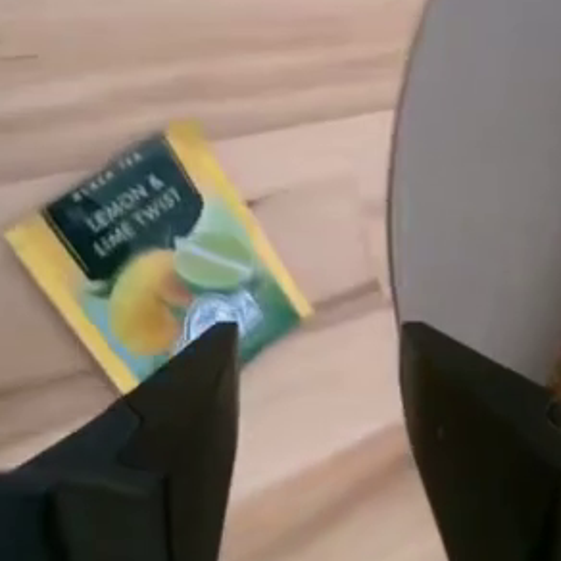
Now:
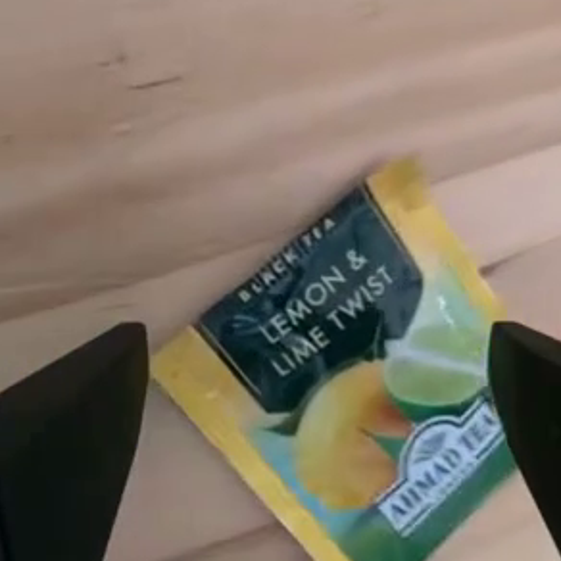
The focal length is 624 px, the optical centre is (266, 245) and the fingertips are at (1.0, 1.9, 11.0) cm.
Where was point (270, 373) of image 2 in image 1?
[93, 252]
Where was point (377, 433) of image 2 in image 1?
[169, 301]
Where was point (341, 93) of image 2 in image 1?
[145, 77]
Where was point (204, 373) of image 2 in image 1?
[46, 248]
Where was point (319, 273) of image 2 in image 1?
[129, 187]
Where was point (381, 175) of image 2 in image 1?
[174, 130]
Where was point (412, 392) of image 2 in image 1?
[193, 275]
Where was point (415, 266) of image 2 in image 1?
[197, 191]
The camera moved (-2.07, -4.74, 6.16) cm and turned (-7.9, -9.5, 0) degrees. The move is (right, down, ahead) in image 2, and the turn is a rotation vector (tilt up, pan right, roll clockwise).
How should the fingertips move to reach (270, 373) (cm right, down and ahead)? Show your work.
Same point in image 1: (93, 252)
Lens distortion: small
Without the rotation = (93, 252) rotated by (7.9, 9.5, 0) degrees = (200, 166)
Shift in y = 166 - 373 = -207 px
Pixels from centre = 166 - 245 = -79 px
Depth = (focal length * move down - pixels from centre * move ahead) / shift = (624 * (-4.74) - (-79) * 6.16) / (-207) = (-2957.76 - (-486.64)) / (-207) = -2471.12 / (-207) = 11.9 cm
Right of the camera = (x - centre x) * depth / focal length = (270 - 266) * 11.9 / 624 = 0.1 cm
Down from the camera = (y - centre y) * depth / focal length = (373 - 245) * 11.9 / 624 = 2.4 cm
Offset = (right, down, depth) - fingertips = (0.1, 2.4, 11.9) - (1.0, 1.9, 11.0) = (-0.9, 0.5, 0.9) cm
Would closing now pinch that exact spot? maybe
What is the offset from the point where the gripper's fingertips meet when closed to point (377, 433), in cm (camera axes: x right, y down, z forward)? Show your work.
Same point in image 1: (169, 301)
Lens distortion: small
Without the rotation = (169, 301) rotated by (7.9, 9.5, 0) degrees = (274, 214)
Shift in y = 214 - 433 = -219 px
Pixels from centre = 214 - 245 = -31 px
Depth = (focal length * move down - pixels from centre * move ahead) / shift = (624 * (-4.74) - (-31) * 6.16) / (-219) = (-2957.76 - (-190.96)) / (-219) = -2766.8 / (-219) = 12.6 cm
Right of the camera = (x - centre x) * depth / focal length = (377 - 266) * 12.6 / 624 = 2.2 cm
Down from the camera = (y - centre y) * depth / focal length = (433 - 245) * 12.6 / 624 = 3.8 cm
Offset = (right, down, depth) - fingertips = (2.2, 3.8, 12.6) - (1.0, 1.9, 11.0) = (1.2, 1.9, 1.6) cm
Would closing now pinch that exact spot? no
